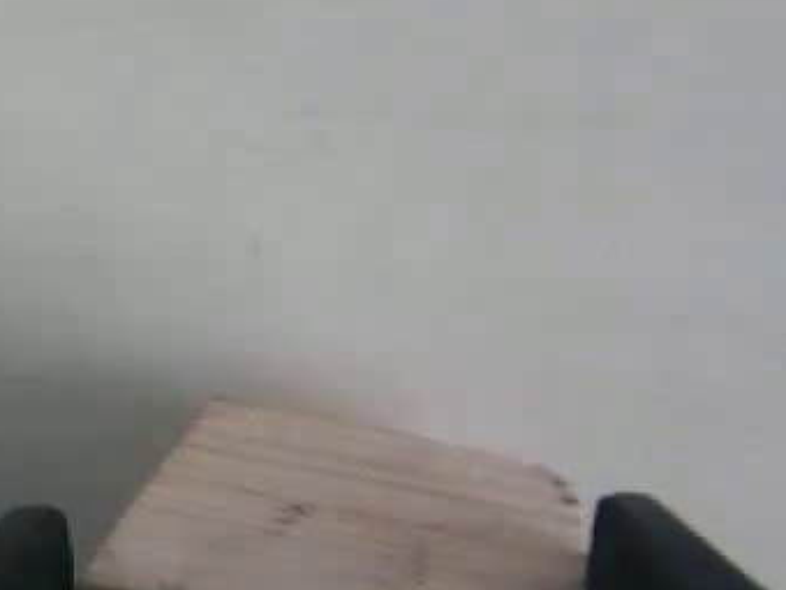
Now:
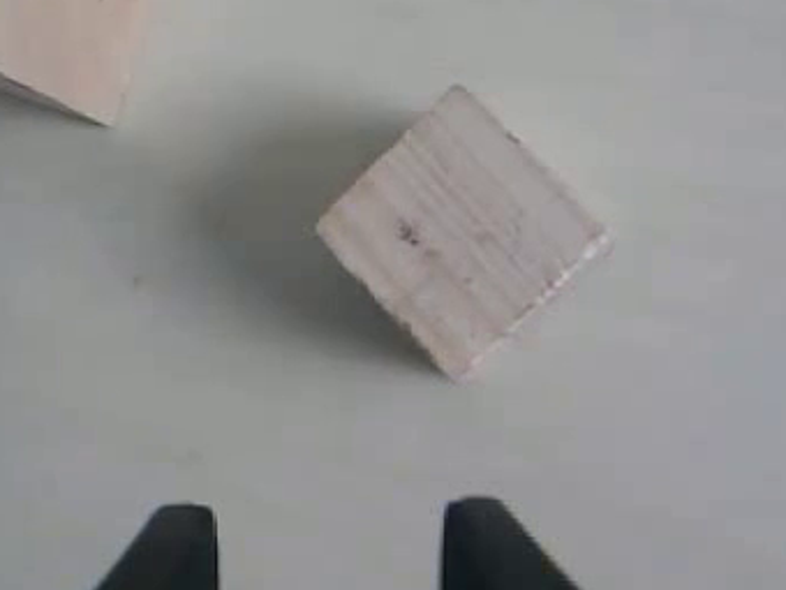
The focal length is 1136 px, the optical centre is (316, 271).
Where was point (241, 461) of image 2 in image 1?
out of view
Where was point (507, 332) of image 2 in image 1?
out of view
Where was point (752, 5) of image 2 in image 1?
out of view
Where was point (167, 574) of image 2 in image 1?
on the gripper
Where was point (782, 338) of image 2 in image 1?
out of view
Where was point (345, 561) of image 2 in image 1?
out of view
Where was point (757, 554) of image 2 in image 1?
out of view
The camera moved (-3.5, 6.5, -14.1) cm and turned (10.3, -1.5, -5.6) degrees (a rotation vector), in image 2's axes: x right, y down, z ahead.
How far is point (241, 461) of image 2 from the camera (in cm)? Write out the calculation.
Match in image 1: out of view, so can't triangulate
Estimated depth ≈ 32.3 cm
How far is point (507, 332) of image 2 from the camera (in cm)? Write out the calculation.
Match in image 1: out of view, so can't triangulate
Estimated depth ≈ 25.9 cm
